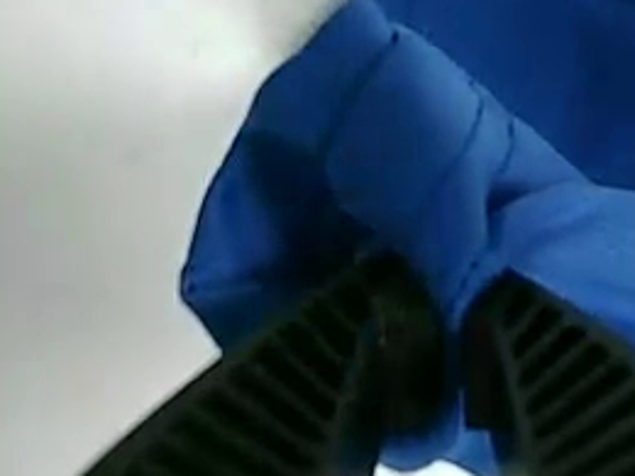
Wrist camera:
The camera sees pixel column 147, row 340 at a depth of 27.6 centimetres.
Pixel column 489, row 396 sits 12.4 centimetres from the camera.
Measured point to point, pixel column 79, row 347 and pixel column 89, row 57 are 6.9 centimetres apart.
